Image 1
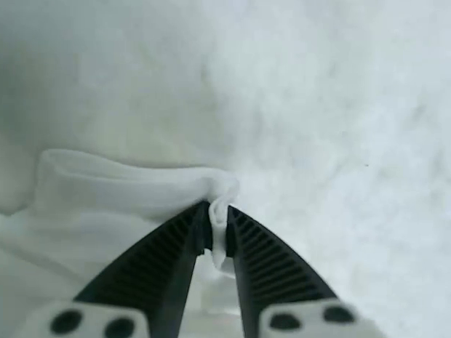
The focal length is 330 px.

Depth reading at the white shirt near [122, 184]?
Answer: 12.2 centimeters
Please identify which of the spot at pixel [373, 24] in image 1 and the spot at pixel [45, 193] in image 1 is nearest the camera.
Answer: the spot at pixel [373, 24] in image 1
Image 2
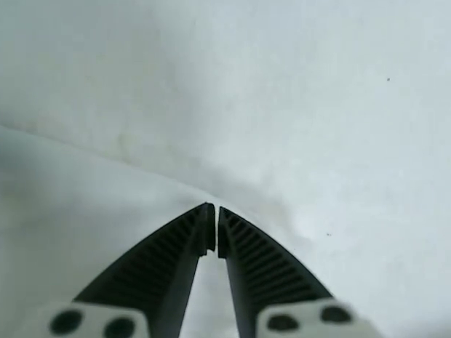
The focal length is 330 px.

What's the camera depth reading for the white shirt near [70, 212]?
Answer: 16.6 centimeters
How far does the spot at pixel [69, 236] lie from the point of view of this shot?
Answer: 17.0 centimeters
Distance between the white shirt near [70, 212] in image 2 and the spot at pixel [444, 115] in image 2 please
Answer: 18.1 centimeters
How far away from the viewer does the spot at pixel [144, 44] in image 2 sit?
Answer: 14.1 centimeters
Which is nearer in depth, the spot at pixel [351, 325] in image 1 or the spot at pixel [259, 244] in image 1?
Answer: the spot at pixel [351, 325] in image 1
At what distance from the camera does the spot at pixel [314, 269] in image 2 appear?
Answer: 16.9 centimeters
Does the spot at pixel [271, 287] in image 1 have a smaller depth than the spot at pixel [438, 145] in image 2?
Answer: yes
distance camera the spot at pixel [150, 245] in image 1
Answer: 10.6 centimeters
